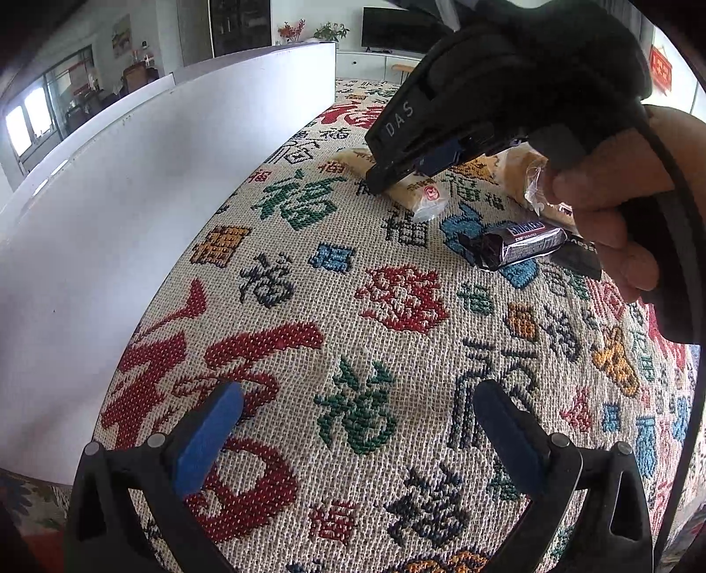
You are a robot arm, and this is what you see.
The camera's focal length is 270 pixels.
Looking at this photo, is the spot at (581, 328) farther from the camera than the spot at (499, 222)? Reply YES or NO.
NO

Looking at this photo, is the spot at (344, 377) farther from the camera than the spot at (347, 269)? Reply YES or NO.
NO

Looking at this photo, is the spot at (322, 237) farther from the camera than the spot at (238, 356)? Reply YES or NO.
YES

